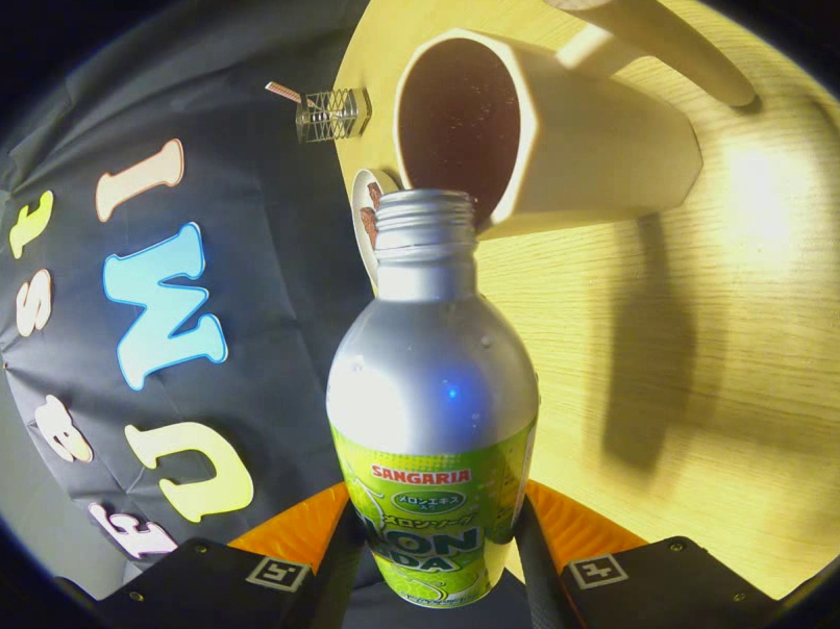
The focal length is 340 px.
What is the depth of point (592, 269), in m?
0.183
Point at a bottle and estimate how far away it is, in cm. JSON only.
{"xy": [433, 378], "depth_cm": 7.9}
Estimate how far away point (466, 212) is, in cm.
8.4
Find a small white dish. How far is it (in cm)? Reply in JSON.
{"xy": [368, 175], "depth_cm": 41.7}
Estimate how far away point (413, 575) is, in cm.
10.4
